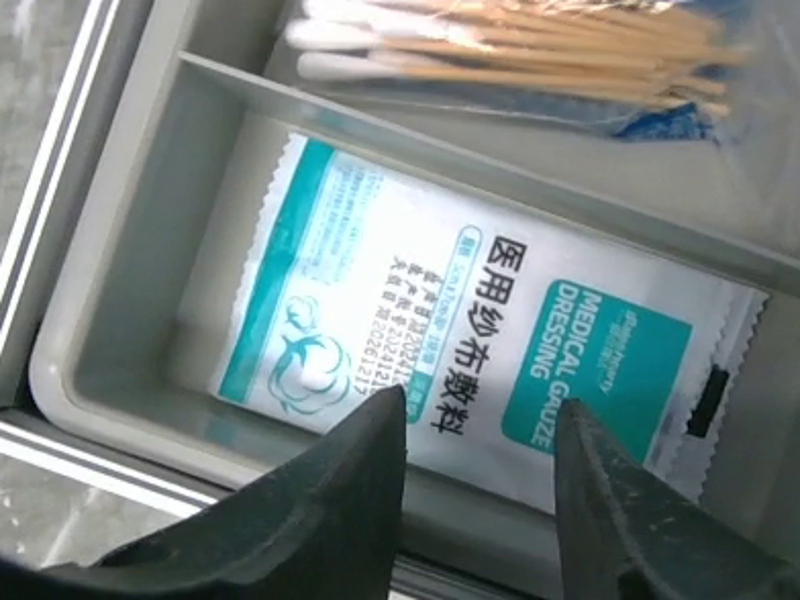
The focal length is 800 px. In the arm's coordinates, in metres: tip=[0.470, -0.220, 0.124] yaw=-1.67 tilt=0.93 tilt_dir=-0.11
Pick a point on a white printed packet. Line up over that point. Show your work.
White printed packet: at (384, 280)
Going straight down, the gripper lands at: (482, 406)
Error right in the picture ≈ -0.021 m
Error up in the picture ≈ 0.025 m
Picture right, in the arm's axes = (cos(yaw), sin(yaw)) = (cos(-1.67), sin(-1.67)) = (-0.099, -0.995)
Picture up, in the arm's axes = (-sin(yaw), cos(yaw)) = (0.995, -0.099)
Move = error right × picture right + error up × picture up = -0.021 × (-0.099, -0.995) + 0.025 × (0.995, -0.099) = (0.027, 0.018) m
Goal = tip + move = (0.470, -0.220) + (0.027, 0.018) = (0.497, -0.202) m
Distance to move = √(0.027² + 0.018²) = 0.032 m
Lined up before moving (within 0.02 m)? 0.032 ≥ 0.02, so no
